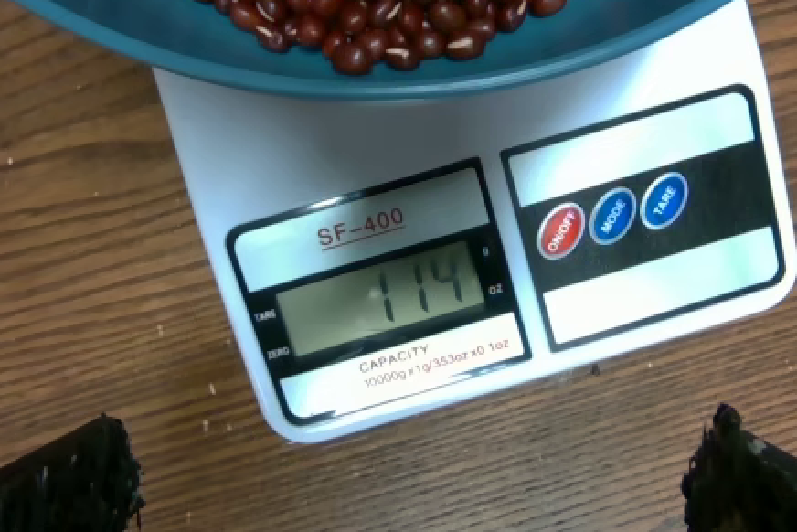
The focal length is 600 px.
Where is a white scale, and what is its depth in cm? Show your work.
Location: (470, 242)
Endpoints: (211, 261), (778, 152)
Apparent size = sqrt((778 - 211)^2 + (261 - 152)^2) = 577 px
Actual size: about 15.2 cm
Depth = focal length * actual size / apparent size = 600 * 15.2 / 577 = 15.8 cm
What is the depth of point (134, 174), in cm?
17.1
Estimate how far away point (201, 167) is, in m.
0.150
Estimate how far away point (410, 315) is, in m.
0.157
